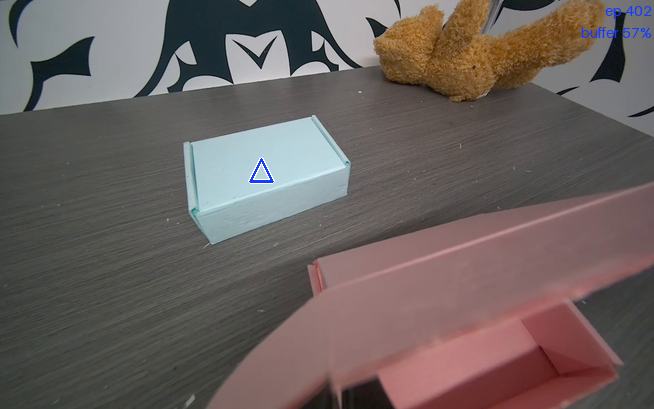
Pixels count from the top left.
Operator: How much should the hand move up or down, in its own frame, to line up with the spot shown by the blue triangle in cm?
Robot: up by 0.6
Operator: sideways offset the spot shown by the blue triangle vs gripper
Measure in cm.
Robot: left by 7.1
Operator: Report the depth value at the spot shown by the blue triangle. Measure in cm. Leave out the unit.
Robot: 22.8
